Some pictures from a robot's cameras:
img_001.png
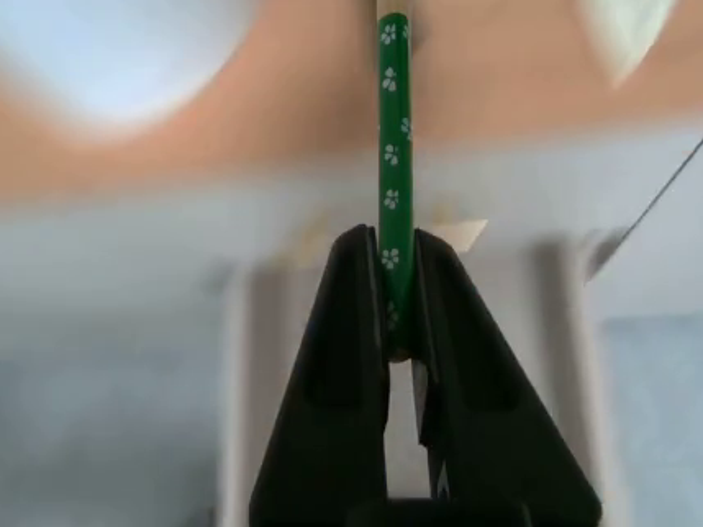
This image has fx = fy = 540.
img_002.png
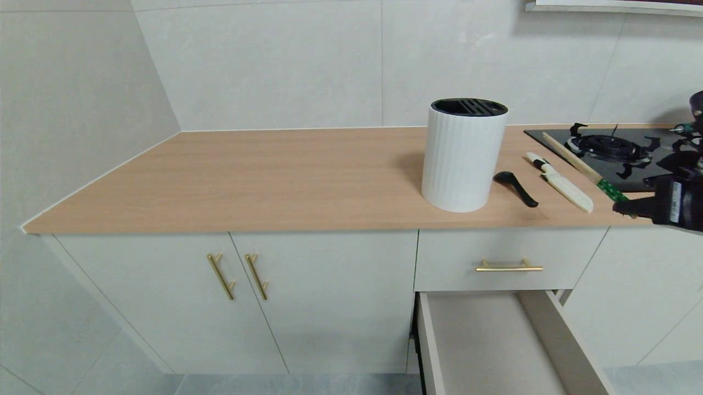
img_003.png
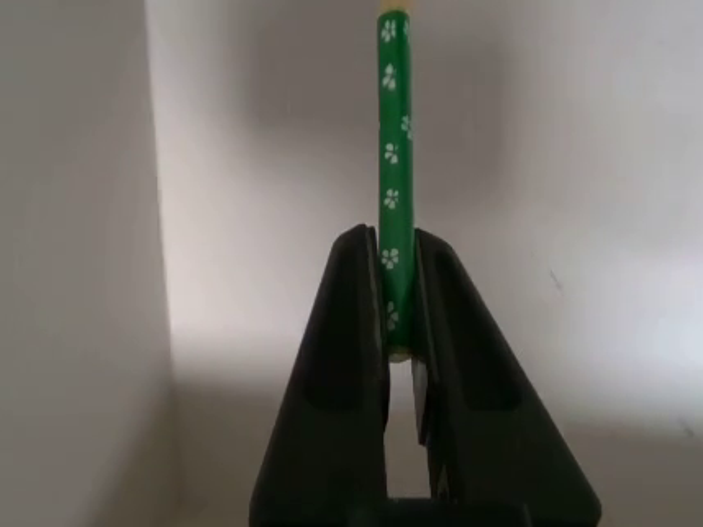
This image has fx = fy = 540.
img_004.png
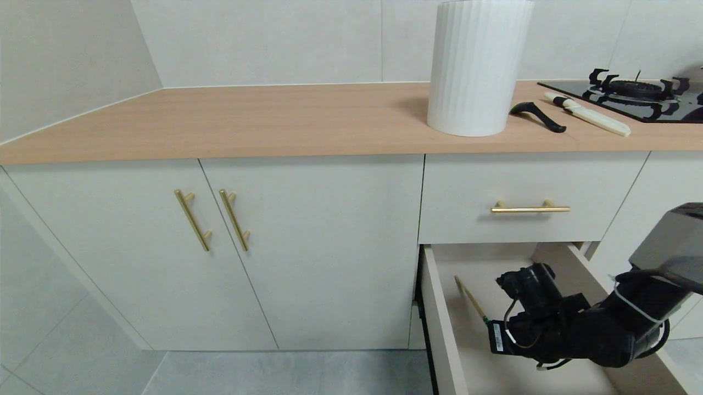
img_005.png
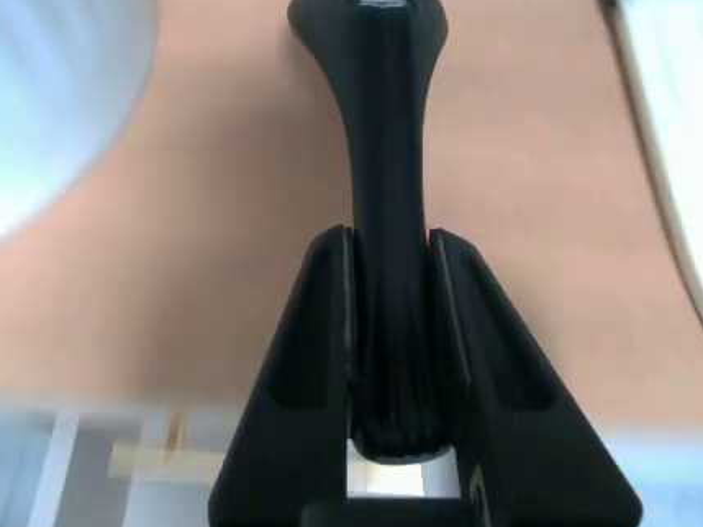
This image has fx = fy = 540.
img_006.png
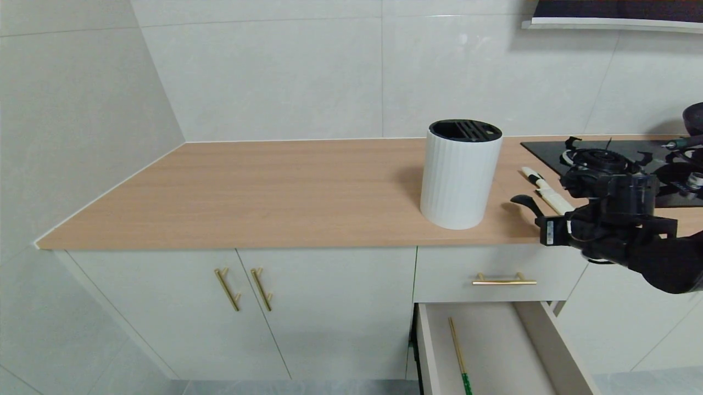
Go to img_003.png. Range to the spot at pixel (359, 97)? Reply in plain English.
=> The photo places the spot at pixel (359, 97) at a depth of 8.0 inches.
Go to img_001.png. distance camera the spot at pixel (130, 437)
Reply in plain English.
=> From where the picture was taken, the spot at pixel (130, 437) is about 42.6 inches away.
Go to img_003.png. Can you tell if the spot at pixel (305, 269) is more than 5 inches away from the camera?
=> Yes
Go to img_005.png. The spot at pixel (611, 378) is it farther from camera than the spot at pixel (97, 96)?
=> No
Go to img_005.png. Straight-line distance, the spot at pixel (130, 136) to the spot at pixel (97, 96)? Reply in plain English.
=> The spot at pixel (130, 136) and the spot at pixel (97, 96) are 0.7 inches apart.
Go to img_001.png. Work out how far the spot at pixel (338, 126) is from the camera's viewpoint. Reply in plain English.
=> The spot at pixel (338, 126) has a depth from the camera of 11.5 inches.
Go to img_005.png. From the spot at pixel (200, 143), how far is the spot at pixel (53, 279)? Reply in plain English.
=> distance from the spot at pixel (200, 143) to the spot at pixel (53, 279) is roughly 2.6 inches
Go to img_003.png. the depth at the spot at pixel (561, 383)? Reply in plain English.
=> From the lens, the spot at pixel (561, 383) is about 8.3 inches away.
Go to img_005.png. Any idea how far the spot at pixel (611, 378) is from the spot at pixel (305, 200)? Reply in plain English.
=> Measured in 3D, the distance from the spot at pixel (611, 378) to the spot at pixel (305, 200) is 4.4 inches.
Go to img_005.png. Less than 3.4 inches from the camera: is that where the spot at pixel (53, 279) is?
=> No
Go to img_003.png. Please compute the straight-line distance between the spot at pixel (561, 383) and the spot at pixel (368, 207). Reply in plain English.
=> Between the spot at pixel (561, 383) and the spot at pixel (368, 207), the distance is 4.1 inches.
